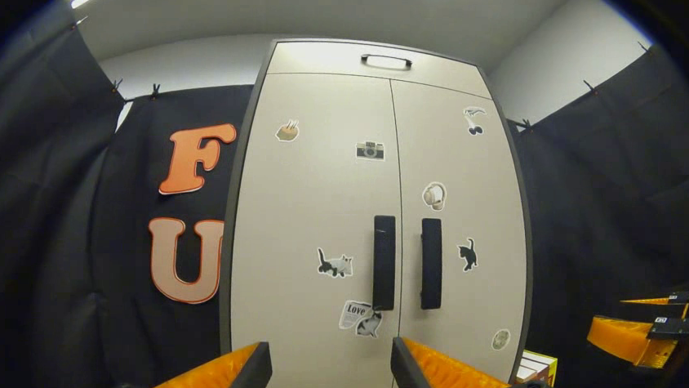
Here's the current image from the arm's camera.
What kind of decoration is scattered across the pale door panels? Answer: Small stickers
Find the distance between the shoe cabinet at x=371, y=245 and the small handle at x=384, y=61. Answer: 475 millimeters
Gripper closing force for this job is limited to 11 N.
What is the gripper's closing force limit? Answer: 11 N
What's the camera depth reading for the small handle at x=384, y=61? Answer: 543 millimeters
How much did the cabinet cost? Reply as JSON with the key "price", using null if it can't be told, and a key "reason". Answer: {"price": null, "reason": "The photo doesn't show what the cabinet cost."}
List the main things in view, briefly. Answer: Cabinet, handles, stickers, orange letters, black curtains, orange gripper fingers
